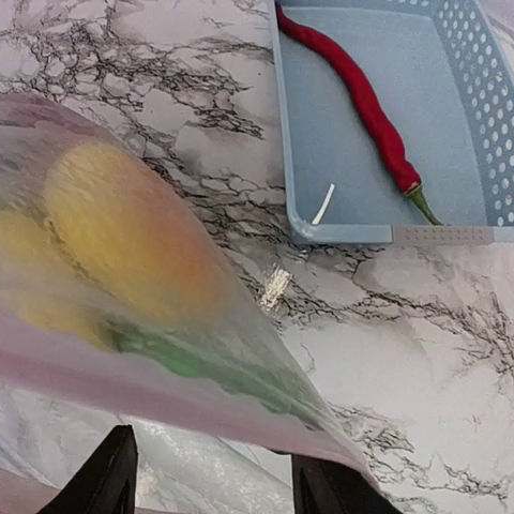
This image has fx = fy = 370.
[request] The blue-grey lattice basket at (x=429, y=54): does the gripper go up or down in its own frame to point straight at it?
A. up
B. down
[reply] A. up
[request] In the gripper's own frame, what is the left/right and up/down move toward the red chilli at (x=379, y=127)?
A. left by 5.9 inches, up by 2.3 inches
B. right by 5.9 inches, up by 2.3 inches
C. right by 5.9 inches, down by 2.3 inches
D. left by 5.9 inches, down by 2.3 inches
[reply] B. right by 5.9 inches, up by 2.3 inches
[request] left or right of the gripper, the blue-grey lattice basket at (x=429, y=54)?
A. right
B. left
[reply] A. right
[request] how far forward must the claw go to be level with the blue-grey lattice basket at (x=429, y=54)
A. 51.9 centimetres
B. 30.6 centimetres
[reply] B. 30.6 centimetres
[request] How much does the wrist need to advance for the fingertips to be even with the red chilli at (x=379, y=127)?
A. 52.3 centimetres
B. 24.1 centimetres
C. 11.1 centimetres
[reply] B. 24.1 centimetres
